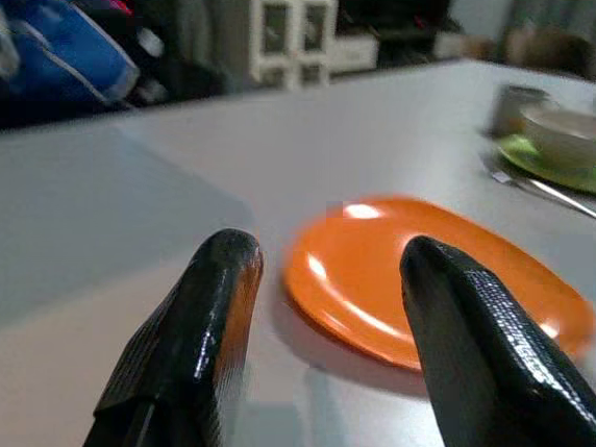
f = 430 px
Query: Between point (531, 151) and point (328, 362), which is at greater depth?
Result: point (531, 151)
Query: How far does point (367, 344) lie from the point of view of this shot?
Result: 26.0 centimetres
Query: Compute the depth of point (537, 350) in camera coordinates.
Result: 6.2 centimetres
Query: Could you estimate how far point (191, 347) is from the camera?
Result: 6.2 centimetres
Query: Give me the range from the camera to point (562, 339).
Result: 28.3 centimetres
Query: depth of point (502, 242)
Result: 37.8 centimetres
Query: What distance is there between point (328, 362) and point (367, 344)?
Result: 2.7 centimetres
